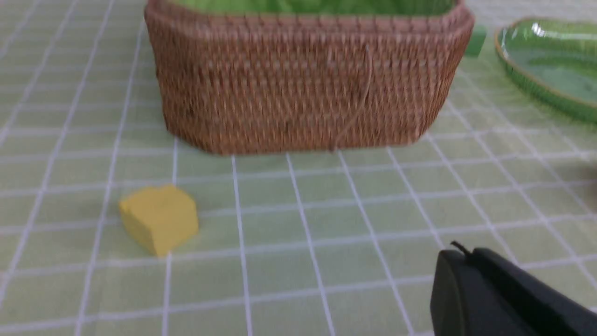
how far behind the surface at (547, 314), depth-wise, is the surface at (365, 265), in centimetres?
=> 20.6 centimeters
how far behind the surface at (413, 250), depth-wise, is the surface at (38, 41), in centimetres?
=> 19.7 centimeters
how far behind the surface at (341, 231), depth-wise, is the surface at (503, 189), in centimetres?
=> 4.9 centimeters
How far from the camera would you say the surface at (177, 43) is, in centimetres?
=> 30.1 centimeters
